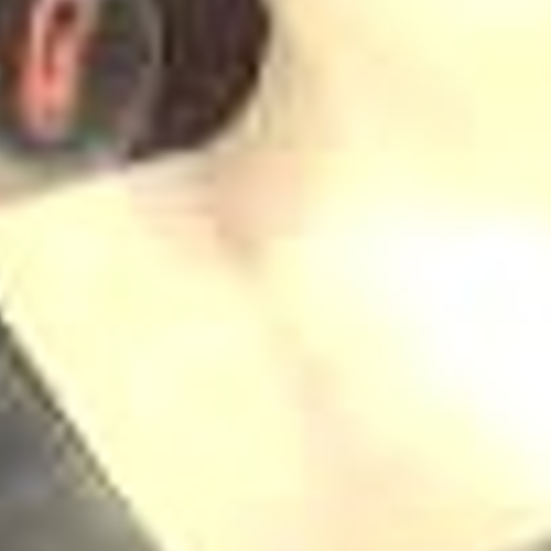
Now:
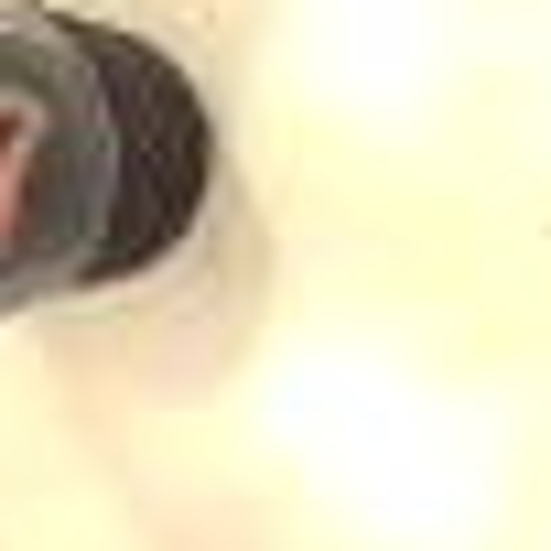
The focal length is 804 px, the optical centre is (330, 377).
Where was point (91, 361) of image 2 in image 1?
[167, 224]
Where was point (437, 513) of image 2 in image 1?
[500, 359]
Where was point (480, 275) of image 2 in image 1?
[530, 121]
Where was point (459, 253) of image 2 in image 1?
[508, 101]
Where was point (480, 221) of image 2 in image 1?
[527, 68]
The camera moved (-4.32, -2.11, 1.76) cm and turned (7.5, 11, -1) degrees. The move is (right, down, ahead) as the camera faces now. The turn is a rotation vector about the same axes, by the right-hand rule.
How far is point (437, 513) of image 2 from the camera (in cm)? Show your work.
Same point in image 1: (500, 359)
Lens distortion: small
With the camera's turn undone = (500, 359) rotated by (-7.5, -11, 1) degrees = (343, 466)
Shift in x = 343 - 437 = -94 px
Pixels from centre = 343 - 330 = 13 px
Depth = (focal length * move right - pixels from centre * move ahead) / shift = (804 * (-4.32) - 13 * 1.76) / (-94) = (-3473.28 - 22.88) / (-94) = -3496.16 / (-94) = 37.2 cm
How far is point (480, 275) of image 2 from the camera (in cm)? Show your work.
Same point in image 1: (530, 121)
Lens distortion: too large to triangulate
Depth ≈ 34.5 cm
